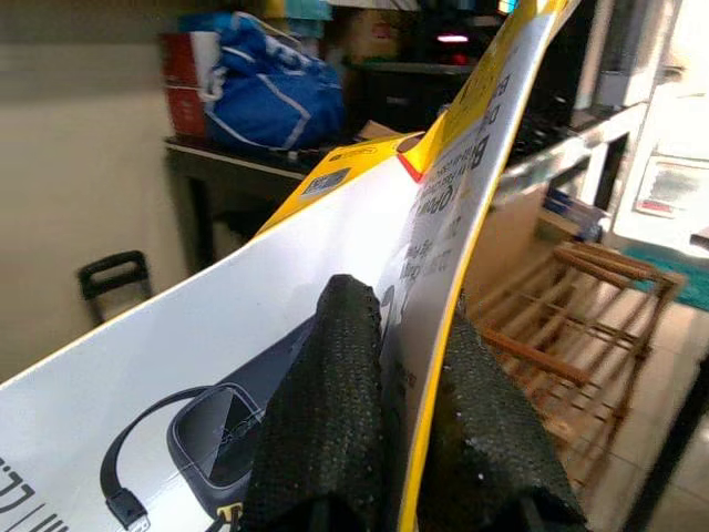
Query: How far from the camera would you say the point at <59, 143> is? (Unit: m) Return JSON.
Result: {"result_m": 0.858}
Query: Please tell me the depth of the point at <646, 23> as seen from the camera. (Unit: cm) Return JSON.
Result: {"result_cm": 111.2}
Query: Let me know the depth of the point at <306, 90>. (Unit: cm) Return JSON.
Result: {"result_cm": 84.4}
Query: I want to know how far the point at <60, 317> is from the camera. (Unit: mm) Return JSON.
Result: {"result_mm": 927}
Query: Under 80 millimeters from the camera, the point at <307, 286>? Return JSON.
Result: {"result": false}
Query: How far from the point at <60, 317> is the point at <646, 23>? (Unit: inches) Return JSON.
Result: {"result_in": 59.9}
